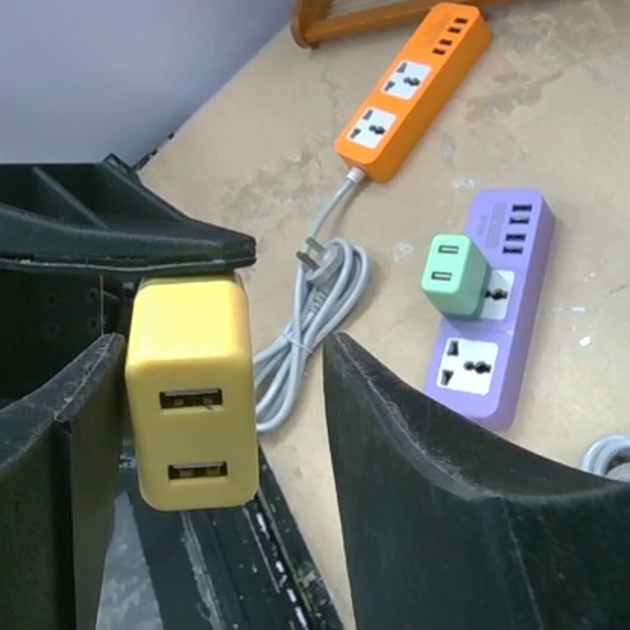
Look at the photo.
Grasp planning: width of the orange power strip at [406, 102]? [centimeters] About 5.7 cm
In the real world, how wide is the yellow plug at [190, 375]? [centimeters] About 2.5 cm
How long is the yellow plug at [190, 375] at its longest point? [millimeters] About 50 mm
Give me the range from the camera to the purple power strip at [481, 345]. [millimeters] About 413 mm
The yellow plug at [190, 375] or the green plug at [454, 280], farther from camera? The green plug
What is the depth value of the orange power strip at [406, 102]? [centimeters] About 53.6 cm
